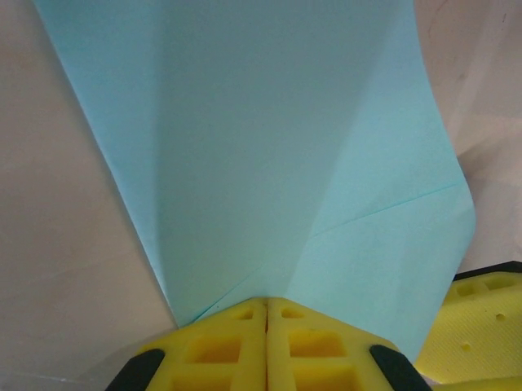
- the light-blue paper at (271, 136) vertical alignment error from the gripper axis, hand camera: Up by 5.1 centimeters.
- camera range to the light-blue paper: 7.9 centimeters.
